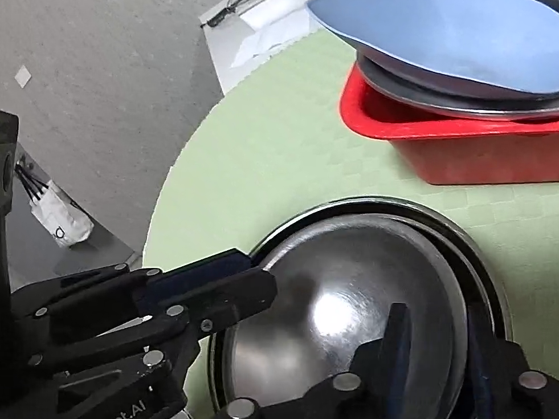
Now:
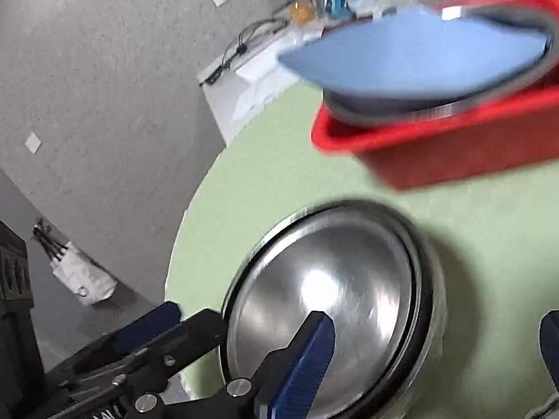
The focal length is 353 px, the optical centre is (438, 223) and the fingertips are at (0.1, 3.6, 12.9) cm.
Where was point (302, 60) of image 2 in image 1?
[334, 13]
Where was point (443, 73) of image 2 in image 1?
[507, 64]
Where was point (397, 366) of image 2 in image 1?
[453, 407]
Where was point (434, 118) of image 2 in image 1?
[493, 116]
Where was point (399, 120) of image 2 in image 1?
[449, 109]
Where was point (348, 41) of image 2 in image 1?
[393, 0]
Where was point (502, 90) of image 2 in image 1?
out of view
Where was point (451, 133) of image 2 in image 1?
[509, 136]
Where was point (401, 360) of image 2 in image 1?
[456, 399]
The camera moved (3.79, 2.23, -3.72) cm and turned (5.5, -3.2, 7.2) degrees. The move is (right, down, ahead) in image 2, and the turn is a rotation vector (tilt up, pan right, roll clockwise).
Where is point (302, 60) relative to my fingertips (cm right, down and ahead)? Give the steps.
Match in image 1: (334, 13)
Lens distortion: too large to triangulate
Estimated depth ≈ 22.7 cm
Right of the camera ≈ -10.0 cm
Down from the camera ≈ -12.1 cm
From the fingertips = (right, down, depth) − fingertips = (-10.0, -12.1, 22.7) − (0.1, 3.6, 12.9) = (-10.1, -15.7, 9.8) cm
Between the fingers? no
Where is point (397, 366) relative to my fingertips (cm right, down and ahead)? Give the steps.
Match in image 1: (453, 407)
Lens distortion: too large to triangulate
Estimated depth ≈ 15.2 cm
Right of the camera ≈ -1.9 cm
Down from the camera ≈ 6.6 cm
From the fingertips = (right, down, depth) − fingertips = (-1.9, 6.6, 15.2) − (0.1, 3.6, 12.9) = (-2.0, 3.0, 2.3) cm
Between the fingers? no
